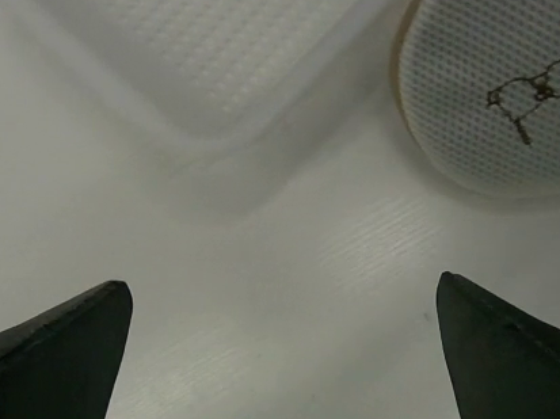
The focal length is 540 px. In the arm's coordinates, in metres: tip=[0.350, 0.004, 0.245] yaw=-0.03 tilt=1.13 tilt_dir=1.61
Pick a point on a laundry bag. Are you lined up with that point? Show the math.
Laundry bag: at (556, 44)
Going straight down, the gripper lands at: (340, 329)
Error right in the picture ≈ 0.125 m
Error up in the picture ≈ 0.139 m
Picture right, in the arm's axes = (cos(yaw), sin(yaw)) = (cos(-0.03), sin(-0.03)) = (1.000, -0.030)
Picture up, in the arm's axes = (-sin(yaw), cos(yaw)) = (0.030, 1.000)
Move = error right × picture right + error up × picture up = 0.125 × (1.000, -0.030) + 0.139 × (0.030, 1.000) = (0.129, 0.135) m
Goal = tip + move = (0.350, 0.004) + (0.129, 0.135) = (0.479, 0.139) m
Distance to move = √(0.129² + 0.135²) = 0.187 m
Lined up (within 0.02 m)? 0.187 ≥ 0.02, so no
